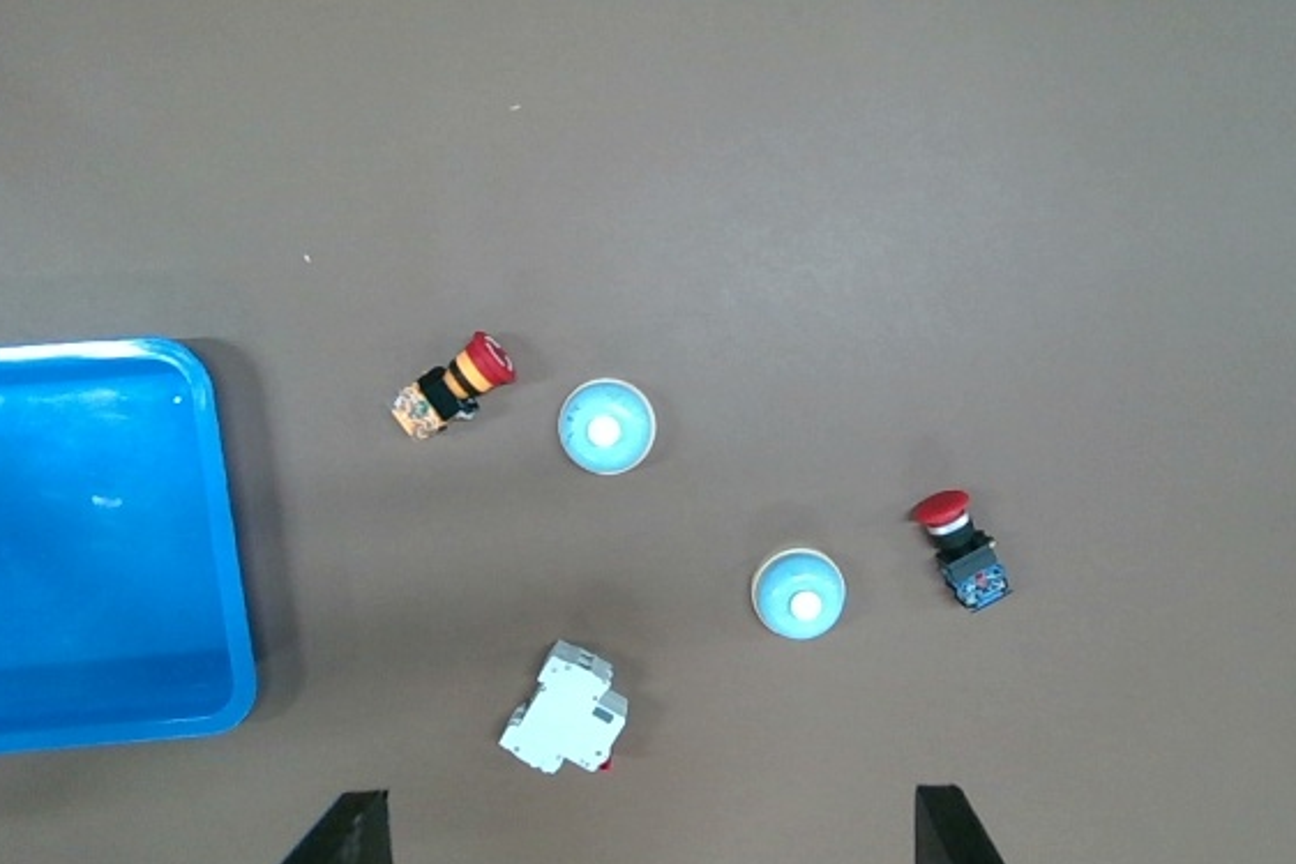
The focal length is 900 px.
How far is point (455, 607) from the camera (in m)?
0.61
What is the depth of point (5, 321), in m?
0.57
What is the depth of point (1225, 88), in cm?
58.2
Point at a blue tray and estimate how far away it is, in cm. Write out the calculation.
Pixel: (109, 625)
Edges: (86, 344), (113, 739)
Apparent size = √((113 − 86)² + (739 − 344)²) = 396 px
Actual size ≈ 25.9 cm
Distance = focal length × actual size / apparent size = 900 × 25.9 / 396 = 58.9 cm
